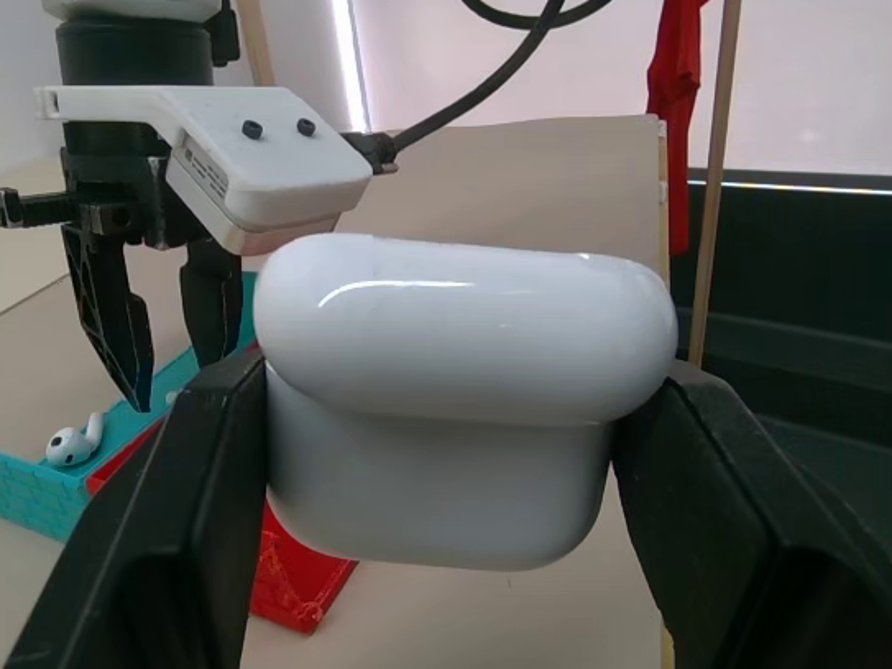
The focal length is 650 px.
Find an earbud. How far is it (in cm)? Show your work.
Location: (71, 447)
Edges: (46, 458), (102, 430)
Apparent span = sqrt((102 - 46)**2 + (458 - 430)**2) = 63 px
Actual span ~ 2.3 cm
Depth = focal length * actual span / apparent span = 650 * 2.3 / 63 = 23.7 cm
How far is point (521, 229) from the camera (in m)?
0.414
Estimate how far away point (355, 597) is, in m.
0.183
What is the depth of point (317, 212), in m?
0.162
